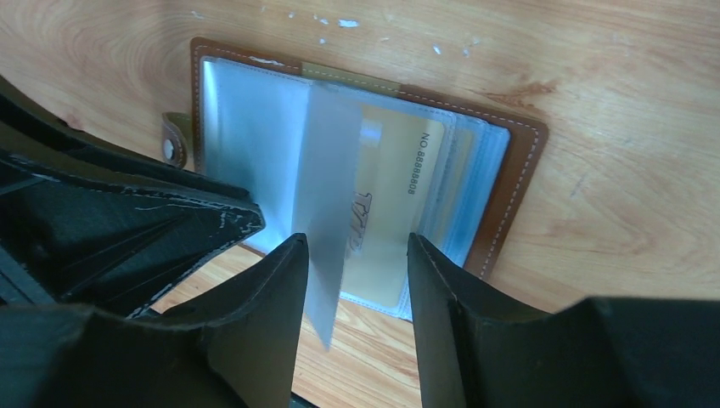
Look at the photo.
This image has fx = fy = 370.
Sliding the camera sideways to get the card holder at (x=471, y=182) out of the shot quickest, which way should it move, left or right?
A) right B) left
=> B) left
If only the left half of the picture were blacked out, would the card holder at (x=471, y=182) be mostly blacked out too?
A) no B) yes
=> A) no
